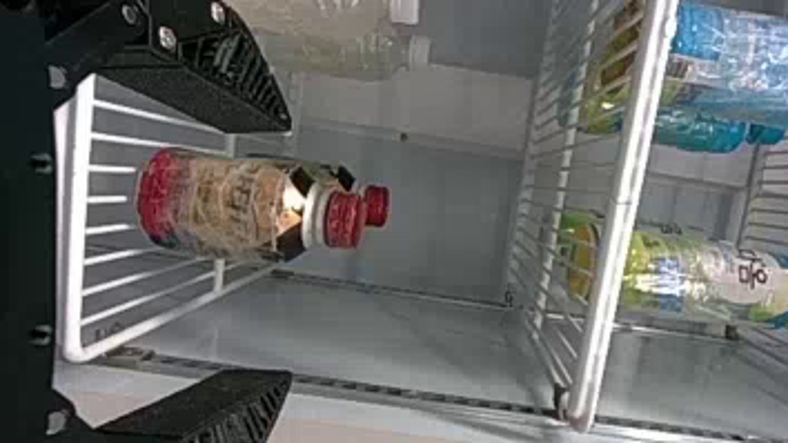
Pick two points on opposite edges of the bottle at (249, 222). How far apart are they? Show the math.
Physical span ≈ 6.6 cm
Endpoints: (246, 261), (256, 159)
Apparent span = sqrt((256 - 246)^2 + (261 - 159)^2) = 102 px
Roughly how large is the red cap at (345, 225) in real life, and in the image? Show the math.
Physical span ≈ 3.6 cm
Endpoints: (345, 192), (345, 248)
Apparent span = 248 - 192 = 56 px
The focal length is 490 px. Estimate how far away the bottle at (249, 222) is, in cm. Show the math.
Distance = focal length * physical span / apparent span = 490 * 6.6 / 102 = 31.7 cm
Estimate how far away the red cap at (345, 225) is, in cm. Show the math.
Distance = focal length * physical span / apparent span = 490 * 3.6 / 56 = 31.5 cm
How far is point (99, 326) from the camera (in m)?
0.304
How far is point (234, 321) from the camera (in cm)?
40.2
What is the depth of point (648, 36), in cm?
24.1
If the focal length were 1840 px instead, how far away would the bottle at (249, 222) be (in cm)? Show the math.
Distance = focal length * physical span / apparent span = 1840 * 6.6 / 102 = 119.1 cm
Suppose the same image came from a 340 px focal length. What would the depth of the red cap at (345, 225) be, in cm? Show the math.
Distance = focal length * physical span / apparent span = 340 * 3.6 / 56 = 21.9 cm
